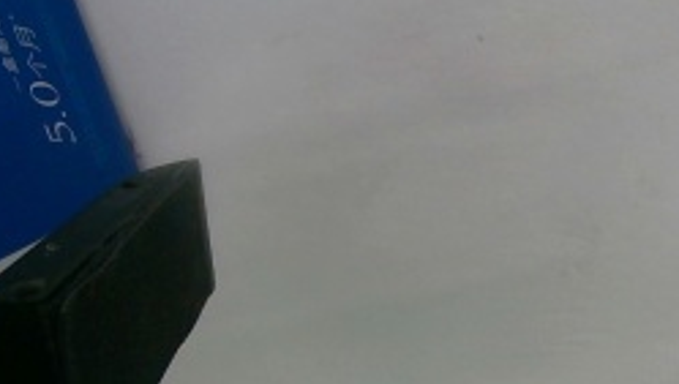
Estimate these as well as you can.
- Guess how far the spot at pixel (x=604, y=232) is from the lens. In cm, please. Answer in a sentence.
- The spot at pixel (x=604, y=232) has a depth from the camera of 17.3 cm.
- Measure how far the spot at pixel (x=244, y=175) and the spot at pixel (x=355, y=126) are from each other. In cm, please. Answer in a sentence.
- A straight line from the spot at pixel (x=244, y=175) to the spot at pixel (x=355, y=126) would be 3.9 cm long.
- What depth does the camera see the spot at pixel (x=413, y=137) at (cm)? Answer in a sentence.
- The range from the camera to the spot at pixel (x=413, y=137) is 17.5 cm.
- How far does the spot at pixel (x=355, y=126) lie from the point of view of this shot (cm)? Answer in a sentence.
- The camera is separated from the spot at pixel (x=355, y=126) by 17.7 cm.
- Along the viewing direction, how far away is the spot at pixel (x=91, y=64) (cm)? Answer in a sentence.
- The camera is separated from the spot at pixel (x=91, y=64) by 17.8 cm.
- Distance of the spot at pixel (x=140, y=164) from camera < 30 cm?
- yep
- How far apart are the spot at pixel (x=140, y=164) and the spot at pixel (x=374, y=50) in real space, point to point (cm)? Answer in a sentence.
- The distance of the spot at pixel (x=140, y=164) from the spot at pixel (x=374, y=50) is about 8.2 cm.
